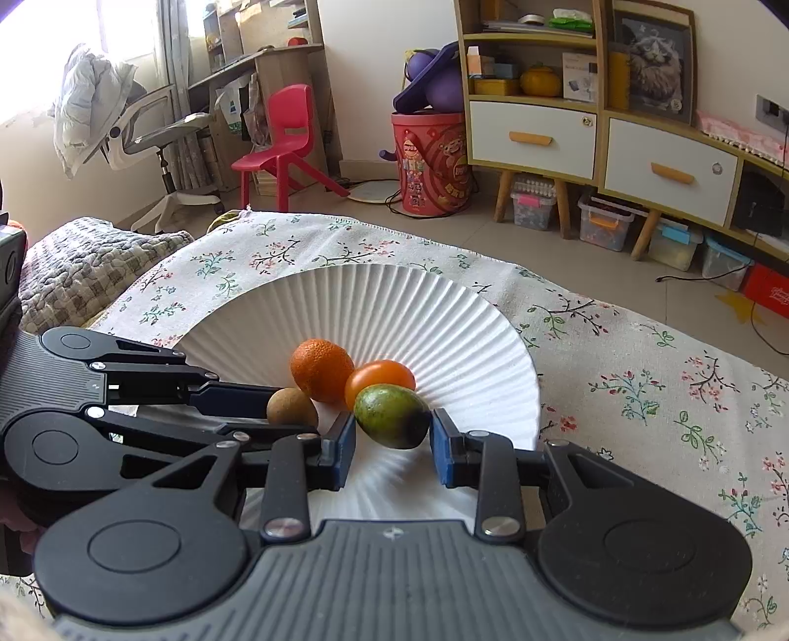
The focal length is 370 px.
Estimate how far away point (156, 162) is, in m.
1.54
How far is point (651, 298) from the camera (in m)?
0.76
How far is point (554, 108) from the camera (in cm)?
74.3
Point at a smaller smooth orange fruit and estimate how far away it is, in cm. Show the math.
Pixel: (376, 373)
Opposite edges: (345, 391), (409, 370)
Size in pixels = √((409 − 345)² + (391 − 370)²) = 67 px
Physical size ≈ 3.5 cm
Distance from the camera = focal length × physical size / size in pixels = 370 × 3.5 / 67 = 19.3 cm
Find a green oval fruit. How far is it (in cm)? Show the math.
Pixel: (390, 412)
Opposite edges: (382, 444), (401, 387)
Size in pixels = √((401 − 382)² + (444 − 387)²) = 60 px
Physical size ≈ 2.3 cm
Distance from the camera = focal length × physical size / size in pixels = 370 × 2.3 / 60 = 14.2 cm
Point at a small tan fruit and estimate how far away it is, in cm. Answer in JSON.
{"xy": [289, 406], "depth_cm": 17.5}
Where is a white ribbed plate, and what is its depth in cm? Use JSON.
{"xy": [472, 368], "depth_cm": 18.7}
